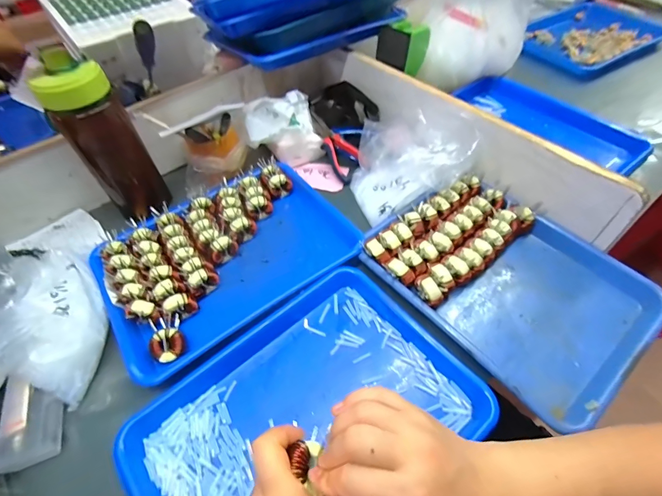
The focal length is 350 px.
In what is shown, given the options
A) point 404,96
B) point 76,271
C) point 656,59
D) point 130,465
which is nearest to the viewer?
point 130,465

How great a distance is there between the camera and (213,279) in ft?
1.55

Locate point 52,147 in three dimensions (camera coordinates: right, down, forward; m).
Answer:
(-0.413, -0.148, 0.521)

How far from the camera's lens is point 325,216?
0.54 m

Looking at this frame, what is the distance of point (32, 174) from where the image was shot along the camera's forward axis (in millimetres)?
510

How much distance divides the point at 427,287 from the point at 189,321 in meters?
0.31

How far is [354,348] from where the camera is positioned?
1.409 ft

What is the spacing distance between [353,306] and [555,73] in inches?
30.24

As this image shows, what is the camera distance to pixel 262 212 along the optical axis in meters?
0.55

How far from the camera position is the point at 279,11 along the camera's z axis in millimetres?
545

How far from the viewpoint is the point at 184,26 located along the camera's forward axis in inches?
28.35

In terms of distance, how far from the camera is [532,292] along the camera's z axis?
1.537 ft

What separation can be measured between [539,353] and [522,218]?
0.19 metres

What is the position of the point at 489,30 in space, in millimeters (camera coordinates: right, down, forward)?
(296, -408, 660)

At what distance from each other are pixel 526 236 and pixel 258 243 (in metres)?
0.40

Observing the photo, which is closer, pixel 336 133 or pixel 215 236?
pixel 215 236

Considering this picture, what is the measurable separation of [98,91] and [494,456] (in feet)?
1.87

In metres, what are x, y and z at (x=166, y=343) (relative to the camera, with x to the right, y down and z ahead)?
(-0.197, 0.114, 0.420)

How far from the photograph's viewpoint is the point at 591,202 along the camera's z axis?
17.58 inches

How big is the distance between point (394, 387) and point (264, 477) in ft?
0.66

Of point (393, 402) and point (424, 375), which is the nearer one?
point (393, 402)

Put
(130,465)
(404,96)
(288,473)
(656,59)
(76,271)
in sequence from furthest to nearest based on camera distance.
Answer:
1. (656,59)
2. (404,96)
3. (76,271)
4. (130,465)
5. (288,473)
